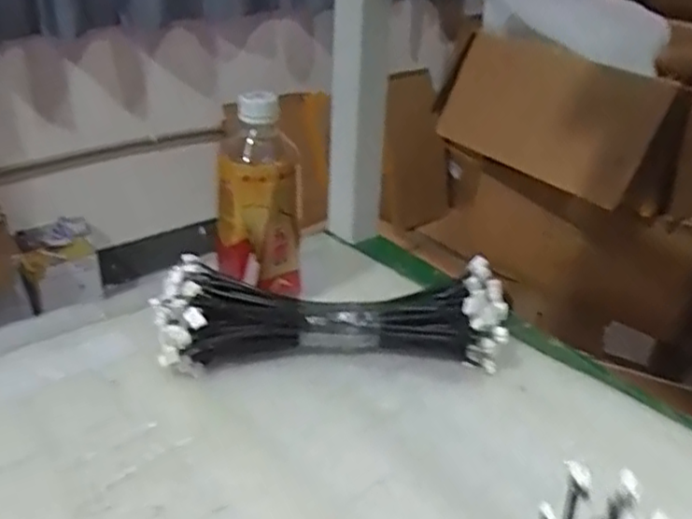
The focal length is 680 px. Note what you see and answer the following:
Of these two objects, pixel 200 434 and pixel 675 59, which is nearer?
pixel 200 434

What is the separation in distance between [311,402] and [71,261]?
1.47 metres

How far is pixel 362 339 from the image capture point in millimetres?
543

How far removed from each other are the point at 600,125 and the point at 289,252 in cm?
95.4

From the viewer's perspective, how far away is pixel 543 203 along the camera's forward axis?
1.52 meters

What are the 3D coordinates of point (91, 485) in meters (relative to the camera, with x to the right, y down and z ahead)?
(-0.160, 0.142, 0.428)

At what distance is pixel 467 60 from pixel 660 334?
0.77 m

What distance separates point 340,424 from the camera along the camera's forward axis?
1.558 ft

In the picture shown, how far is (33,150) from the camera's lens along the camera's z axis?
176.8 cm

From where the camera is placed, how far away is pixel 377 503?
41.9 centimetres

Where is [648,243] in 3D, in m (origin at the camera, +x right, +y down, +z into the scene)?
(0.630, -0.034, 1.426)

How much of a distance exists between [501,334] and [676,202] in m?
1.08

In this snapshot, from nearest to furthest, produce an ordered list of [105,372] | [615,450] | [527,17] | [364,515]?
[364,515], [615,450], [105,372], [527,17]

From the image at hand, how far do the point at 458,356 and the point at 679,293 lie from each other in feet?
3.65

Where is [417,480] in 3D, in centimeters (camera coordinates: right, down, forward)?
(4.6, 14.1, 43.8)

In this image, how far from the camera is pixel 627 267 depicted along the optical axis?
1.49 m

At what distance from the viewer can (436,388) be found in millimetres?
523

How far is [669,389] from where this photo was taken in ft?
3.64

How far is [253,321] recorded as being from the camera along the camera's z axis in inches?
20.64

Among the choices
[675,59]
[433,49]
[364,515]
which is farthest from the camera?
[433,49]

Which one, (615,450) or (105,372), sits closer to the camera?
(615,450)

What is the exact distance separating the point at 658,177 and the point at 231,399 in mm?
1107

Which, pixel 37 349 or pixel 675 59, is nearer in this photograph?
pixel 37 349
